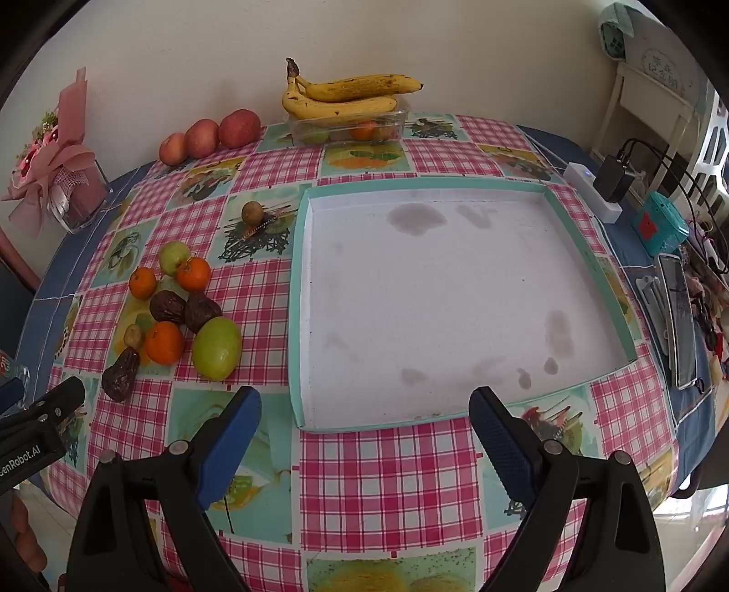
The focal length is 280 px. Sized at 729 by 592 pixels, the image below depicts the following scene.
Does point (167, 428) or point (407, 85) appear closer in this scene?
point (167, 428)

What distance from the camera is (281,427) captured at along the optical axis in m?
0.181

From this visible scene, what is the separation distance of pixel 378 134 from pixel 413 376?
0.340 metres

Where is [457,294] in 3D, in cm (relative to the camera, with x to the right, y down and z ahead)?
(7.9, -1.5, 22.4)

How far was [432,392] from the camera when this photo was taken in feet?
0.615

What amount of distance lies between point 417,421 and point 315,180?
0.939ft

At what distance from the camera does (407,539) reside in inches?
5.33

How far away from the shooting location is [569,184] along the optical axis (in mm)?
302

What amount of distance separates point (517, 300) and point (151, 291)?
367 millimetres

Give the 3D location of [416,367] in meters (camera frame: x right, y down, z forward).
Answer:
(0.038, 0.039, 0.197)

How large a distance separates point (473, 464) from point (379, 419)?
0.243 ft

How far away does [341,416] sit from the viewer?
0.183 metres

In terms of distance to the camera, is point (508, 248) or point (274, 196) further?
point (274, 196)

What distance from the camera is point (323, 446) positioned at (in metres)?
0.174

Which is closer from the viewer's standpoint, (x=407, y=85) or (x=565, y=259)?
(x=565, y=259)

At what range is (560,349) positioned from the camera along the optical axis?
0.637ft

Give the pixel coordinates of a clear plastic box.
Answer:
(349, 128)

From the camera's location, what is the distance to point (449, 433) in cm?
17.3
